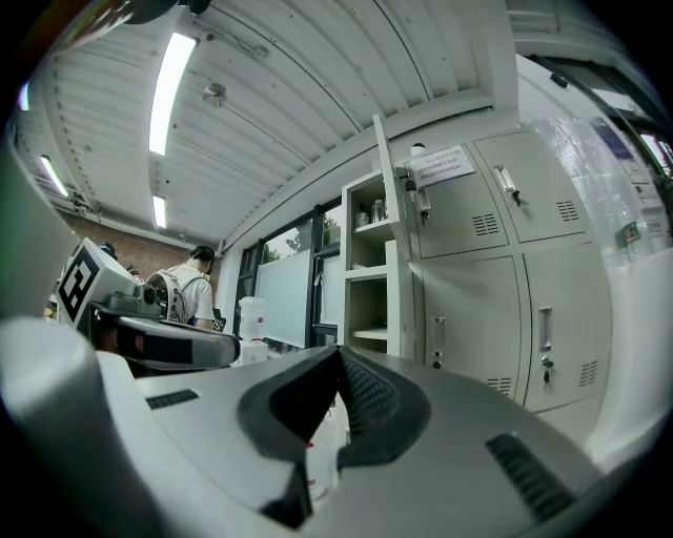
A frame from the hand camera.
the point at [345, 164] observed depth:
4.9 feet
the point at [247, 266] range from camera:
11.5 feet
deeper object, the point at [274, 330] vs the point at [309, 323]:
the point at [274, 330]
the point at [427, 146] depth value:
3.2 feet
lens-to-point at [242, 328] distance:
4.9 feet
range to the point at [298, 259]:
7.2 feet
